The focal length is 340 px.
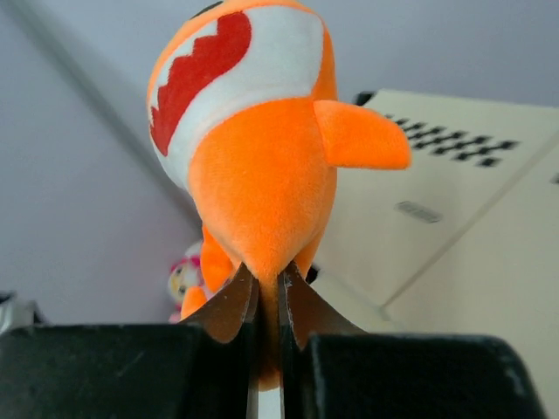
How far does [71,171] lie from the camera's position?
76.8 centimetres

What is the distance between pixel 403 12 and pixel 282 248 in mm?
533

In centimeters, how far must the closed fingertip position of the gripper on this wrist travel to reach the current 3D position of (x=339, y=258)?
14.5

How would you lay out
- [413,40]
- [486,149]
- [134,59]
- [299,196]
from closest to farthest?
[299,196], [486,149], [413,40], [134,59]

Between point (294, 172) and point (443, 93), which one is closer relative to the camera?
point (294, 172)

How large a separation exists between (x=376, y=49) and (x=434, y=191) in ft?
1.211

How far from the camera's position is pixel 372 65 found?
58.4cm

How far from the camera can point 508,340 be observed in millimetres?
188

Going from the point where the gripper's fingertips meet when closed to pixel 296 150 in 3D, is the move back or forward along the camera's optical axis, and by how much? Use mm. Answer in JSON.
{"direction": "back", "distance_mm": 20}

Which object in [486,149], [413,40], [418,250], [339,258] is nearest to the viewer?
[418,250]

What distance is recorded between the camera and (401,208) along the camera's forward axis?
29.5 cm

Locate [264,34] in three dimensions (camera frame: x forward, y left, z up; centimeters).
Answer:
(13.5, 0.6, 7.1)

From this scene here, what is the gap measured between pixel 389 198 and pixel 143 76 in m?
0.704

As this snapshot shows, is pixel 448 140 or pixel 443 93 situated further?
pixel 443 93

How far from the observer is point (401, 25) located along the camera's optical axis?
0.523 meters

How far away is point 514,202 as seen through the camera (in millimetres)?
251

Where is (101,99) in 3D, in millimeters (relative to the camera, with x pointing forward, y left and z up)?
(835, 437, 277)

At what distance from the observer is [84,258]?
0.788 m

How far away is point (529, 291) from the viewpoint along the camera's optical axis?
20.3cm

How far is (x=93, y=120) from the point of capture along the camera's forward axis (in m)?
0.814

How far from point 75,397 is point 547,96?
68.4cm

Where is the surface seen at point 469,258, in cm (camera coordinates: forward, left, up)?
(23.4, -13.1, -3.2)

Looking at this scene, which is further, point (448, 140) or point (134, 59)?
point (134, 59)

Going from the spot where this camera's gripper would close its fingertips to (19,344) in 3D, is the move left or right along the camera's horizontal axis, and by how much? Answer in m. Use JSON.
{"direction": "left", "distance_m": 0.022}

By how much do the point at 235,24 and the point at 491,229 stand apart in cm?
22.0

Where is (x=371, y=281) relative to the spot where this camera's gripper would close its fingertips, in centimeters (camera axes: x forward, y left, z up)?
(10.4, -7.2, -3.1)

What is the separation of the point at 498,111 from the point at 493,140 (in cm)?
4.5
